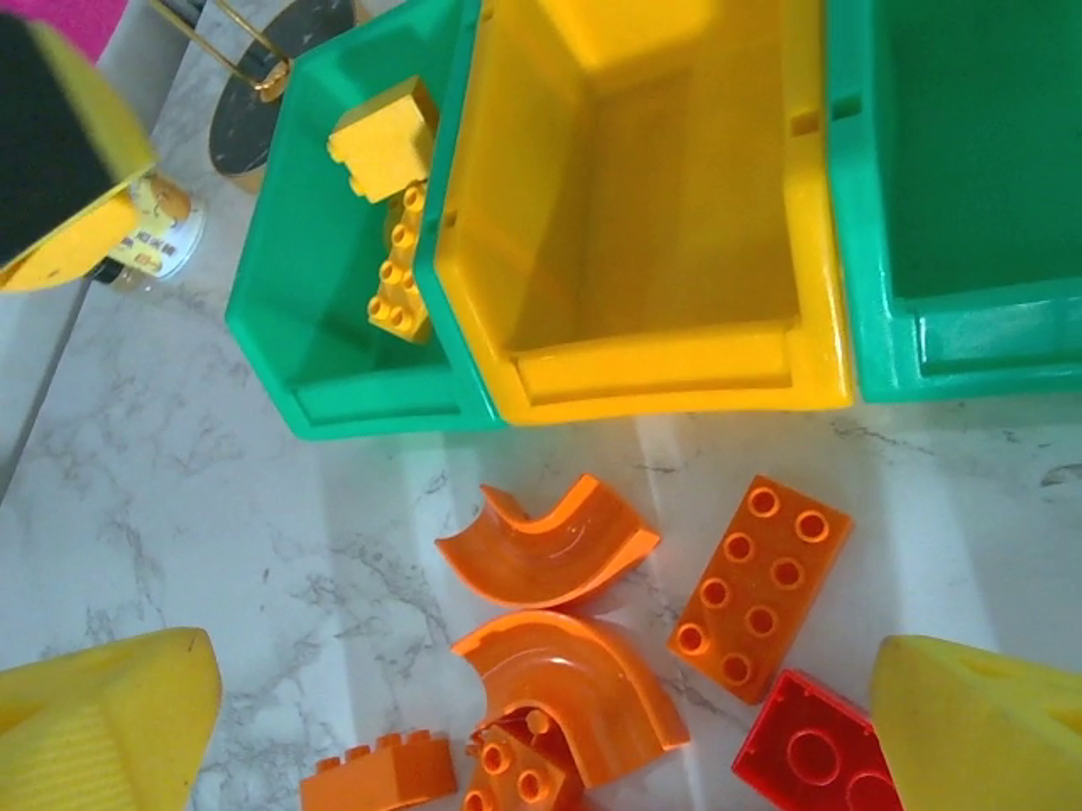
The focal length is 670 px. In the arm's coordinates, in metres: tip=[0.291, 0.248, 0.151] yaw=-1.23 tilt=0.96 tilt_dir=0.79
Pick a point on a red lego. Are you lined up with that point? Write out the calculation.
Red lego: pixel (808, 756)
Spot straight below the gripper: (767, 680)
Error right in the image ≈ 0.008 m
Error up in the image ≈ -0.019 m
Image right, in the arm's axes = (cos(yaw), sin(yaw)) = (cos(-1.23), sin(-1.23)) = (0.334, -0.942)
Image up, in the arm's axes = (-sin(yaw), cos(yaw)) = (0.942, 0.334)
Move = error right · image right + error up · image up = 0.008 · (0.334, -0.942) + (-0.019) · (0.942, 0.334) = (-0.015, -0.014) m
Target = tip + move = (0.291, 0.248) + (-0.015, -0.014) = (0.276, 0.234) m
Distance to move = √((-0.015)² + (-0.014)²) = 0.021 m
Lined up (within 0.02 m)? 0.021 ≥ 0.02, so no
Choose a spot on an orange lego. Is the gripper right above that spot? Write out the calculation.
Orange lego: pixel (765, 575)
Spot straight below the gripper: (767, 680)
Error right in the image ≈ 0.000 m
Error up in the image ≈ 0.030 m
Image right, in the arm's axes = (cos(yaw), sin(yaw)) = (cos(-1.23), sin(-1.23)) = (0.334, -0.942)
Image up, in the arm's axes = (-sin(yaw), cos(yaw)) = (0.942, 0.334)
Move = error right · image right + error up · image up = 0.000 · (0.334, -0.942) + 0.030 · (0.942, 0.334) = (0.028, 0.010) m
Target = tip + move = (0.291, 0.248) + (0.028, 0.010) = (0.319, 0.258) m
Distance to move = √(0.028² + 0.010²) = 0.030 m
Lined up (within 0.02 m)? 0.030 ≥ 0.02, so no
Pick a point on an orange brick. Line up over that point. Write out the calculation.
Orange brick: pixel (408, 772)
Spot straight below the gripper: (767, 680)
Error right in the image ≈ -0.126 m
Error up in the image ≈ -0.030 m
Image right, in the arm's axes = (cos(yaw), sin(yaw)) = (cos(-1.23), sin(-1.23)) = (0.334, -0.942)
Image up, in the arm's axes = (-sin(yaw), cos(yaw)) = (0.942, 0.334)
Move = error right · image right + error up · image up = -0.126 · (0.334, -0.942) + (-0.030) · (0.942, 0.334) = (-0.070, 0.109) m
Target = tip + move = (0.291, 0.248) + (-0.070, 0.109) = (0.221, 0.357) m
Distance to move = √((-0.070)² + 0.109²) = 0.130 m
Already lined up (within 0.02 m)? 0.130 ≥ 0.02, so no
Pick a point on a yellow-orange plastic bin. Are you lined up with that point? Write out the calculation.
Yellow-orange plastic bin: pixel (636, 257)
Spot straight below the gripper: (767, 680)
Error right in the image ≈ -0.036 m
Error up in the image ≈ 0.160 m
Image right, in the arm's axes = (cos(yaw), sin(yaw)) = (cos(-1.23), sin(-1.23)) = (0.334, -0.942)
Image up, in the arm's axes = (-sin(yaw), cos(yaw)) = (0.942, 0.334)
Move = error right · image right + error up · image up = -0.036 · (0.334, -0.942) + 0.160 · (0.942, 0.334) = (0.139, 0.087) m
Target = tip + move = (0.291, 0.248) + (0.139, 0.087) = (0.430, 0.335) m
Distance to move = √(0.139² + 0.087²) = 0.164 m
Lined up (within 0.02 m)? 0.164 ≥ 0.02, so no
